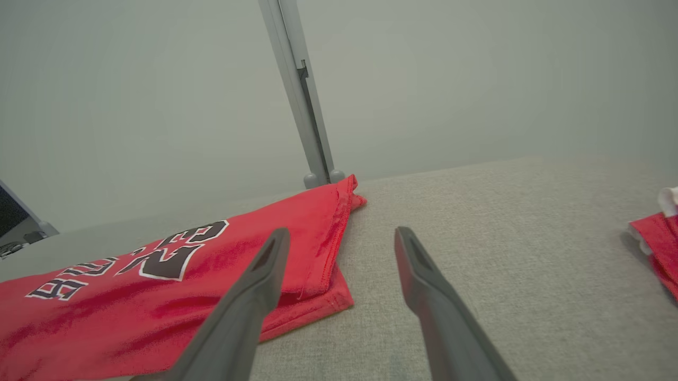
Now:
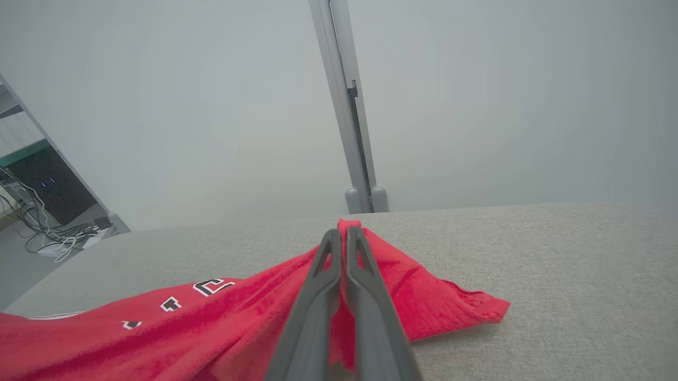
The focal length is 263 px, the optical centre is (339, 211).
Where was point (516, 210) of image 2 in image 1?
[462, 168]
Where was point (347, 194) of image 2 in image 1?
[306, 180]
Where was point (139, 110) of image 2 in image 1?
[68, 101]
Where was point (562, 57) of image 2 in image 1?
[493, 36]
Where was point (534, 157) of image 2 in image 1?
[476, 132]
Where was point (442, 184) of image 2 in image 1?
[396, 164]
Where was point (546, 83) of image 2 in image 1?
[481, 61]
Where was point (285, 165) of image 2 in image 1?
[238, 154]
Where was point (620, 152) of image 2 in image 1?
[548, 123]
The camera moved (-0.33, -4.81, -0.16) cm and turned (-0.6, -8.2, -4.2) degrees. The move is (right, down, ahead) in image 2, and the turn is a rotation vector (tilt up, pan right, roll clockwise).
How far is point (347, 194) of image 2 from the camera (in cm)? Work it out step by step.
Same point in image 1: (306, 180)
Lens distortion: small
With the camera's turn undone = (306, 180) rotated by (0.6, 8.2, 4.2) degrees = (346, 176)
Parallax in y = 176 − 194 = -18 px
Pixels from centre = 176 − 211 = -35 px
Depth = (focal length × move down − pixels from centre × move ahead) / parallax = (263 × (-4.81) − (-35) × (-0.16)) / (-18) = (-1265.03 − 5.6) / (-18) = -1270.63 / (-18) = 70.6 cm
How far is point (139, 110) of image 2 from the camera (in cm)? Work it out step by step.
Same point in image 1: (68, 101)
Lens distortion: too large to triangulate
Depth ≈ 70.7 cm
